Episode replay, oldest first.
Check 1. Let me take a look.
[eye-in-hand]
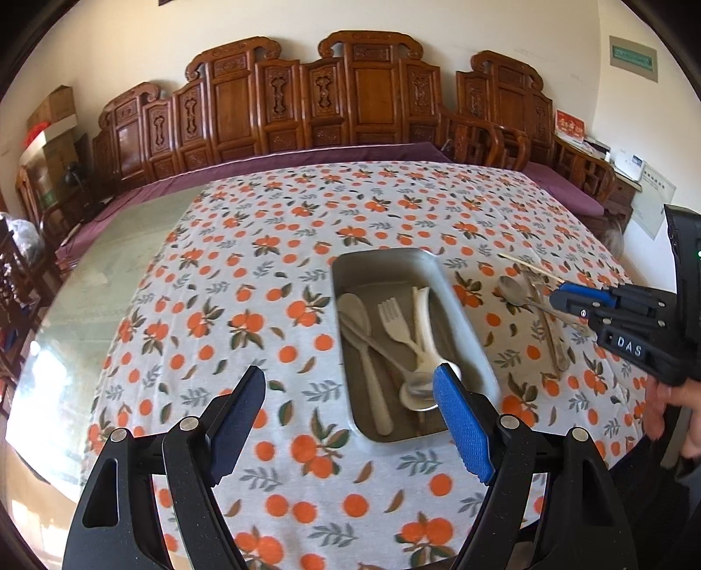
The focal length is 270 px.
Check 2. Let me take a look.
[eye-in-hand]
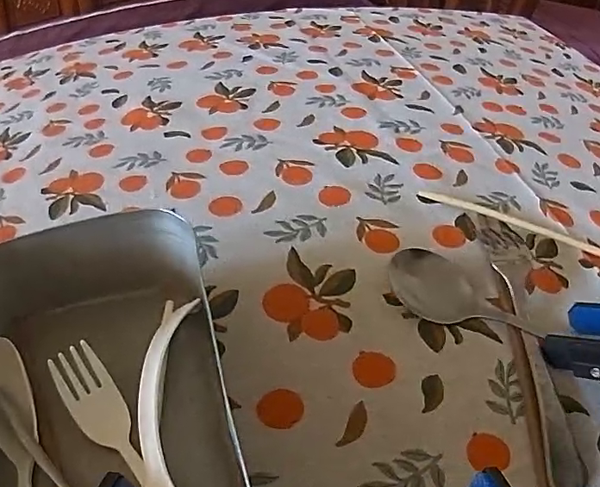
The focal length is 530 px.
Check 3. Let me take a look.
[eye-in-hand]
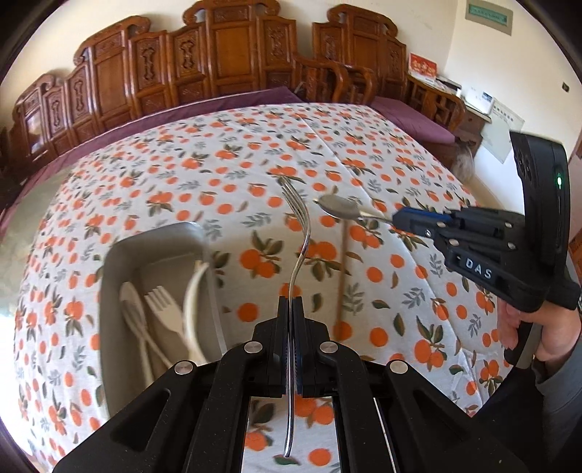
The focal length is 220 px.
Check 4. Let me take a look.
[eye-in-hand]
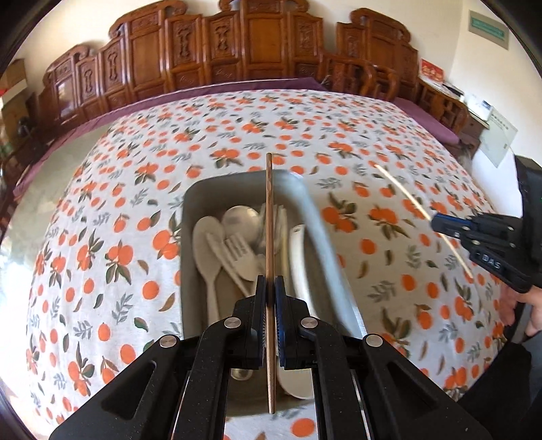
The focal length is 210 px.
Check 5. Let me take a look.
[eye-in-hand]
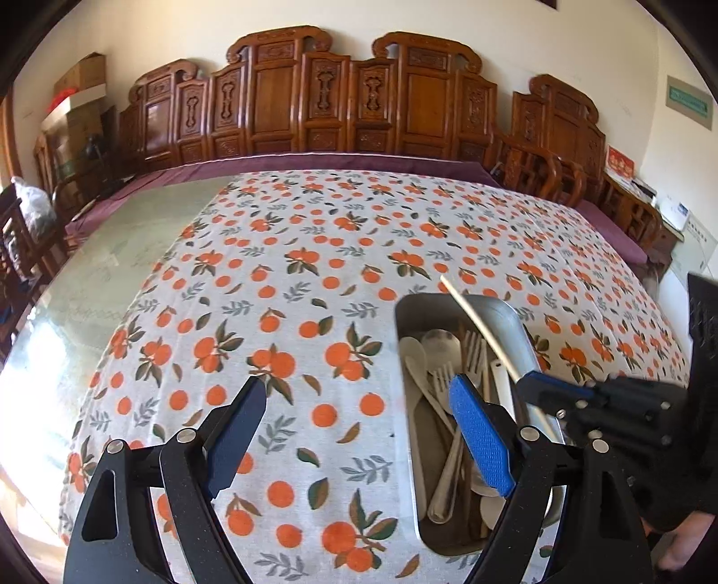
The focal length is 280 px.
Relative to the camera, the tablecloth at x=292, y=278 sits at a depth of 0.330 m.
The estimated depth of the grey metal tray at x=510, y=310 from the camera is 0.237 m.
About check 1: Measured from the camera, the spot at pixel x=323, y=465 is 0.200 m away.
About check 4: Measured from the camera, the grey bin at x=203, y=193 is 0.209 m away.
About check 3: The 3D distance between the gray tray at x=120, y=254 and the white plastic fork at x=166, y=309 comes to 0.084 m.
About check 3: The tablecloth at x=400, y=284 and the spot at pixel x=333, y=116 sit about 0.501 m from each other.
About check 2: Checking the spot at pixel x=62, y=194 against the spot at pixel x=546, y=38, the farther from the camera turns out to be the spot at pixel x=546, y=38.
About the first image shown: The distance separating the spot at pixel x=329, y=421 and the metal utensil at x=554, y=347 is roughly 0.284 m.
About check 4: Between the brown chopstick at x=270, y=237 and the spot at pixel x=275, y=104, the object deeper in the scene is the spot at pixel x=275, y=104.
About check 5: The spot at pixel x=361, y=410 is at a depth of 0.220 m.
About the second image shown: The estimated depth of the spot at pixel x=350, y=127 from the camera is 0.418 m.
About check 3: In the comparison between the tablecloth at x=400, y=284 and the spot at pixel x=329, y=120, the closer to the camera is the tablecloth at x=400, y=284.
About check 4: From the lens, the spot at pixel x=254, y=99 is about 0.481 m away.
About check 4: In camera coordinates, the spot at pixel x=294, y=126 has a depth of 0.384 m.
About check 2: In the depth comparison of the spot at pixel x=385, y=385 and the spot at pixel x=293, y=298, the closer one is the spot at pixel x=385, y=385.
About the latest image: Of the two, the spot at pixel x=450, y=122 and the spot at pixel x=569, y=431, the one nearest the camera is the spot at pixel x=569, y=431.
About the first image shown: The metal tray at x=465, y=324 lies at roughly 0.237 m from the camera.
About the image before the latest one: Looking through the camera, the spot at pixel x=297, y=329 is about 0.072 m away.
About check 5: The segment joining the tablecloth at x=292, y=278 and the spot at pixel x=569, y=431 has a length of 0.314 m.
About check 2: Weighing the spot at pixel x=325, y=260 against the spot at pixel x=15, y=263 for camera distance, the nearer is the spot at pixel x=15, y=263.
